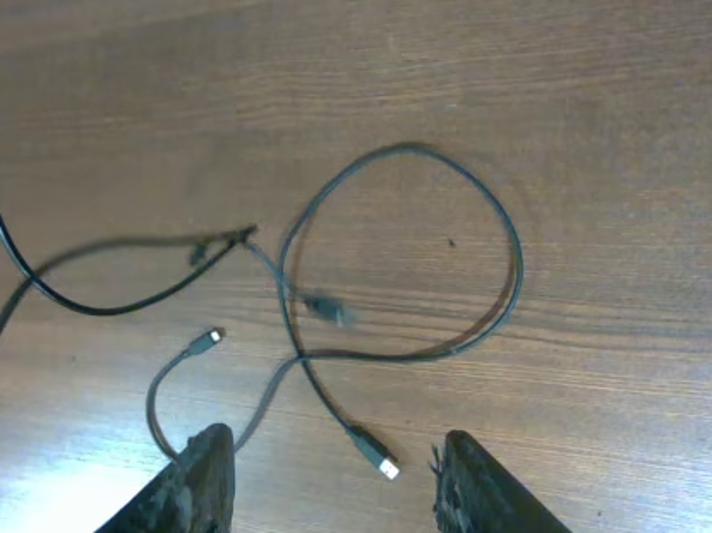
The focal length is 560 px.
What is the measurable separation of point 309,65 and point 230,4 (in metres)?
0.10

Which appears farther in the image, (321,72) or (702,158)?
(321,72)

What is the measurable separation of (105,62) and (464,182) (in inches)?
13.98

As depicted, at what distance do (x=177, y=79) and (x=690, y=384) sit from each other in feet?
1.50

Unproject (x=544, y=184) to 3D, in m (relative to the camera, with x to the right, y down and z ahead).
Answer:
(0.129, -0.057, 0.383)

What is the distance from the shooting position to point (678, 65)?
355 millimetres

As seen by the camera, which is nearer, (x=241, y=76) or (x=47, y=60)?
(x=241, y=76)

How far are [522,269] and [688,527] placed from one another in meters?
0.19

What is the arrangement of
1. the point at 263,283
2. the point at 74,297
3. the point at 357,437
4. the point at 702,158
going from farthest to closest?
1. the point at 74,297
2. the point at 263,283
3. the point at 357,437
4. the point at 702,158

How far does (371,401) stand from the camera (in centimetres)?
42.8

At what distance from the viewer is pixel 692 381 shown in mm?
357

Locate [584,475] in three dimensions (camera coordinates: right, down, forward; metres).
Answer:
(0.153, 0.140, 0.379)

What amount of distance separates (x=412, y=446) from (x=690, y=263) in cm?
22.6

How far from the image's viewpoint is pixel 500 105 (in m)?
0.39

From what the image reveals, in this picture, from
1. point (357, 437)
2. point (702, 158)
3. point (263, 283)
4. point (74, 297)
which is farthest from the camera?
point (74, 297)

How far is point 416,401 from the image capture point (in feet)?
1.37

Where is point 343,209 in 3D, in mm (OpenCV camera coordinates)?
(-10, -44, 432)

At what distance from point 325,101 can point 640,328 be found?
10.96 inches

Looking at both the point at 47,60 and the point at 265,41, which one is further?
the point at 47,60

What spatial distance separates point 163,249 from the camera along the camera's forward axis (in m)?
0.49

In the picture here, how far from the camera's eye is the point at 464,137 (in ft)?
1.31

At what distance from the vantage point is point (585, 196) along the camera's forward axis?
0.38m

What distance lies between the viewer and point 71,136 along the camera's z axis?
0.52 m
